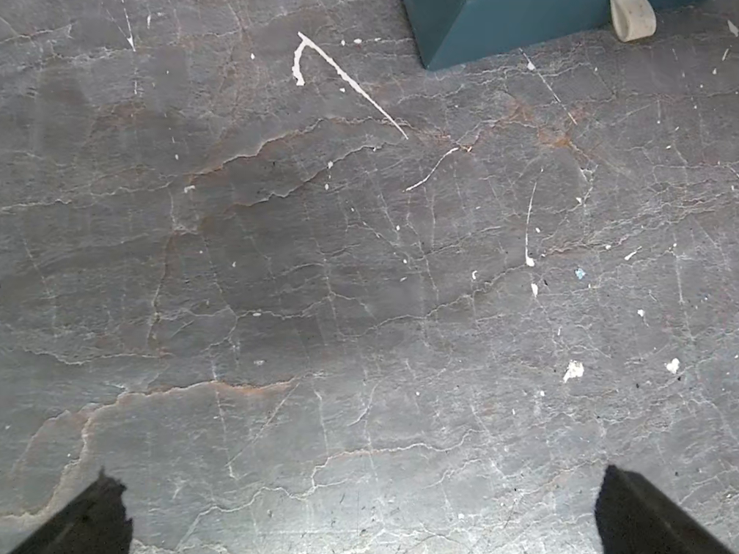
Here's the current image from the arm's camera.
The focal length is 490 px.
The surface at <308, 332> and the surface at <629, 101>: which one is nearer to the camera?
surface at <308, 332>
What depth would a depth sensor at the camera report for the surface at <460, 234>, in centimeters?
22.9
Determine the distance from the surface at <629, 101> to the surface at <415, 99>. Give it in centimeters.
11.4
